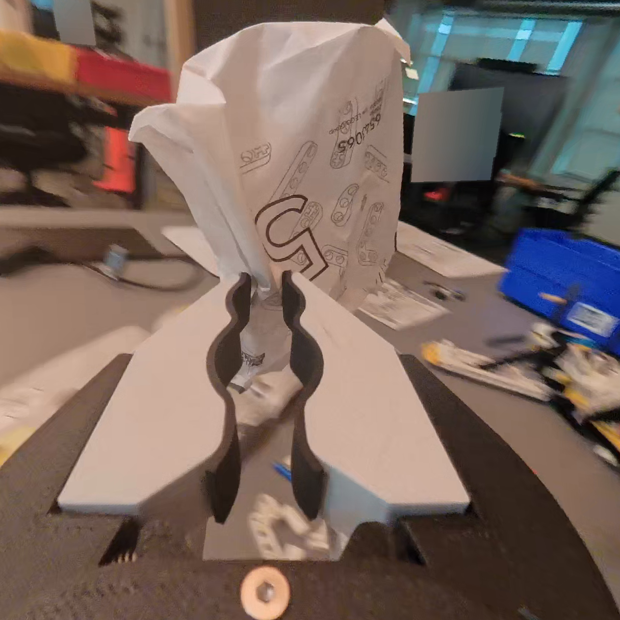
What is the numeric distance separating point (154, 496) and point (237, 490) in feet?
0.618

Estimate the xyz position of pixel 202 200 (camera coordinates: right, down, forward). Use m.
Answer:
(-0.032, -0.033, 0.120)

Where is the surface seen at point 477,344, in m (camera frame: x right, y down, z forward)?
(0.199, 0.043, 0.519)

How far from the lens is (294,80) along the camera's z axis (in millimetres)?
129

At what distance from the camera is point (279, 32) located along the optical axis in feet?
0.418

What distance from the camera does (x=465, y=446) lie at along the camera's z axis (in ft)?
0.250

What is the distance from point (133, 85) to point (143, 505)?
5.908 ft

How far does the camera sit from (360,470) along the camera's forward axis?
0.229ft

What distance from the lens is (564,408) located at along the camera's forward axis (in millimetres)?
420

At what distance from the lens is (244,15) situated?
0.403 metres

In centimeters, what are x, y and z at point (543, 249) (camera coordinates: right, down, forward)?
(33.9, -8.8, 64.1)

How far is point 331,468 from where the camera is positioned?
0.070 metres

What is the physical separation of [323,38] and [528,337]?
0.527 meters

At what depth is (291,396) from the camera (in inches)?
13.09

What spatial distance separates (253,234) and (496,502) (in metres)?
0.088

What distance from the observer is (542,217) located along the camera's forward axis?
4.492m
